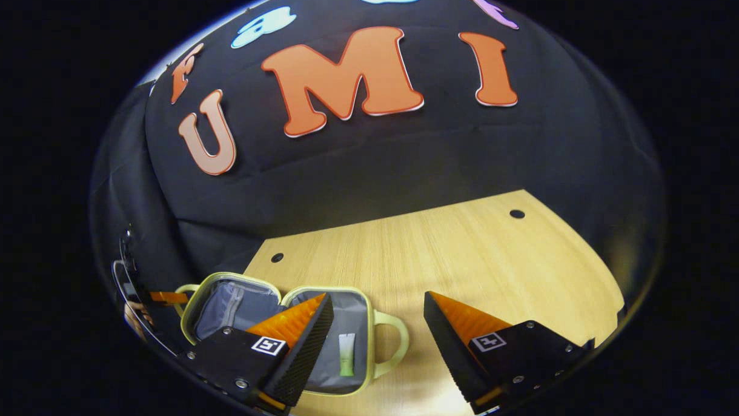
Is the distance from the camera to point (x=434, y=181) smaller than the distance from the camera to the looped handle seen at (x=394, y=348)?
No.
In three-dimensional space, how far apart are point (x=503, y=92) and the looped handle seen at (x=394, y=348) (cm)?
77.0 cm.
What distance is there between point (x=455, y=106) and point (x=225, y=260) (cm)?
117.5 cm.
